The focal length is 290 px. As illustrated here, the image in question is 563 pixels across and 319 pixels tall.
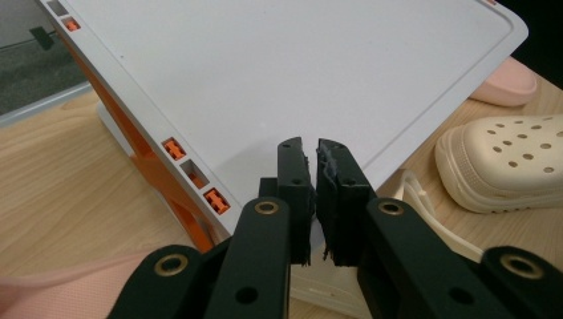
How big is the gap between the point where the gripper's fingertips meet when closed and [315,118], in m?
0.029

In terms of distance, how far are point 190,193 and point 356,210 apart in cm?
6.1

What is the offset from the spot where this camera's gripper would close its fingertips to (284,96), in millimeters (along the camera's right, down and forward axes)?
(-8, -31, 23)

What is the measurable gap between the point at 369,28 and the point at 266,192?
134 millimetres

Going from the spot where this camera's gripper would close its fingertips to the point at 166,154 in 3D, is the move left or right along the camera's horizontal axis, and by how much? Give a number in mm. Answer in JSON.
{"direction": "left", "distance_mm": 52}

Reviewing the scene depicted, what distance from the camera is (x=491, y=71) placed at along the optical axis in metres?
0.166

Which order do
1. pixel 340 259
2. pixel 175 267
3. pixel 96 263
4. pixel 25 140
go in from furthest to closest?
pixel 25 140 > pixel 96 263 > pixel 340 259 > pixel 175 267

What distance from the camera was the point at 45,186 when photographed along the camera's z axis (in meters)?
0.261

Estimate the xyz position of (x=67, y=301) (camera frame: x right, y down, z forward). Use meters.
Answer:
(-0.164, 0.108, 0.218)

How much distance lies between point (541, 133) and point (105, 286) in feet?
1.416

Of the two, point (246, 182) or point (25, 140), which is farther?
point (25, 140)

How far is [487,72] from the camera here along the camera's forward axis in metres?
0.165

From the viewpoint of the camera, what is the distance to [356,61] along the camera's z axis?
15.4cm

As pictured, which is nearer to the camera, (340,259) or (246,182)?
(340,259)

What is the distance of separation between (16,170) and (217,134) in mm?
262

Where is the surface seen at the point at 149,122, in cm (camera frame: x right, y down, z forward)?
(-5.2, -1.4, 11.3)

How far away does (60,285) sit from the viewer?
0.223 meters

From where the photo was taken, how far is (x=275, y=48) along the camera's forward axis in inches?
5.85

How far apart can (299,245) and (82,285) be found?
0.747 feet

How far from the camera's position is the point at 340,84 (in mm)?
144

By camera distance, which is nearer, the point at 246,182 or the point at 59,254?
the point at 246,182

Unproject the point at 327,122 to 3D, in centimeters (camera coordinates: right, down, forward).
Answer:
(2.1, -1.7, 13.1)

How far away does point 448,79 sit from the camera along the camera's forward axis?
157 millimetres

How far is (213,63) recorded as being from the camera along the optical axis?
0.448 ft

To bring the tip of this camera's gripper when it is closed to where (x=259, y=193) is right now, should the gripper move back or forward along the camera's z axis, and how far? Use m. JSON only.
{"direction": "back", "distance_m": 0.027}

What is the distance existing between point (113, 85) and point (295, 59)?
0.084m

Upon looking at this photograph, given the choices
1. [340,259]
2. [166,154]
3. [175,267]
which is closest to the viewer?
[175,267]
